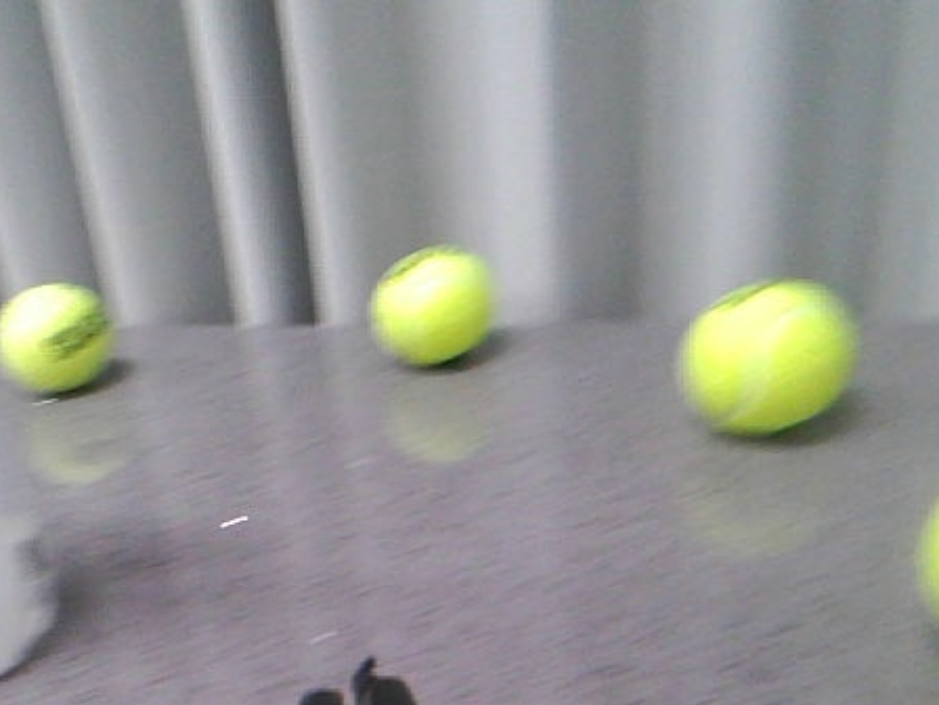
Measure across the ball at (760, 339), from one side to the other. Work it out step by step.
Real size: about 6.4 cm
Opposite edges: (739, 291), (798, 423)
Apparent size = sqrt((798 - 739)^2 + (423 - 291)^2) = 145 px
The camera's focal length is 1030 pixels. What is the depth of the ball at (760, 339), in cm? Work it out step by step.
Depth = focal length * real size / apparent size = 1030 * 6.4 / 145 = 45.5 cm
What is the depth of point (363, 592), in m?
0.410
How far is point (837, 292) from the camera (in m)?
0.623
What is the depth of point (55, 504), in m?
0.523
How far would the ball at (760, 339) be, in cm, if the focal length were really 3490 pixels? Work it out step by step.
Depth = focal length * real size / apparent size = 3490 * 6.4 / 145 = 154.0 cm
